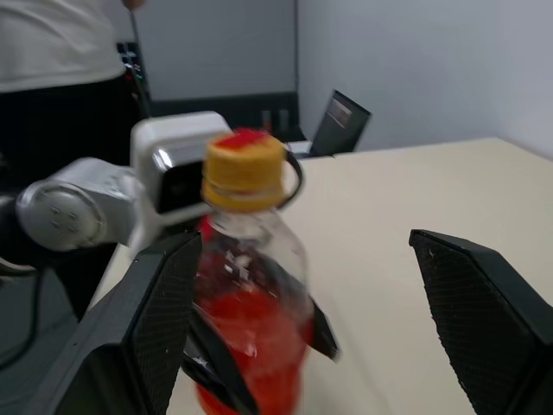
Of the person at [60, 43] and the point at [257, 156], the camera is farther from the person at [60, 43].
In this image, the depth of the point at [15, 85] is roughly 73.4 cm.
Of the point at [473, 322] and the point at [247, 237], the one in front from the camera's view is the point at [473, 322].
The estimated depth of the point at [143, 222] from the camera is 16.9 cm.
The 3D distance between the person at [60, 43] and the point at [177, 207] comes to 81.8 cm.
